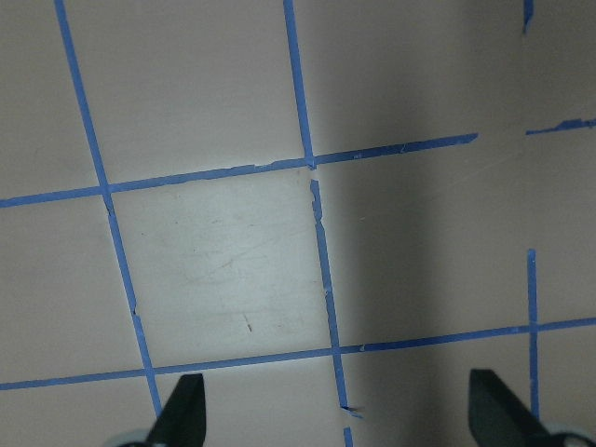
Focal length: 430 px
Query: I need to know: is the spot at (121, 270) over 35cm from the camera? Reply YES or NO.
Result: YES
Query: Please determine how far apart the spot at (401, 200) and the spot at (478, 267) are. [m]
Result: 0.123m
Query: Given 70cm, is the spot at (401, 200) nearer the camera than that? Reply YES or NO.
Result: YES
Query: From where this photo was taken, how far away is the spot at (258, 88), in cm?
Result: 46.8cm
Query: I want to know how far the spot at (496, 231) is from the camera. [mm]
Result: 498mm
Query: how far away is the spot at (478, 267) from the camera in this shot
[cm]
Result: 50.9cm
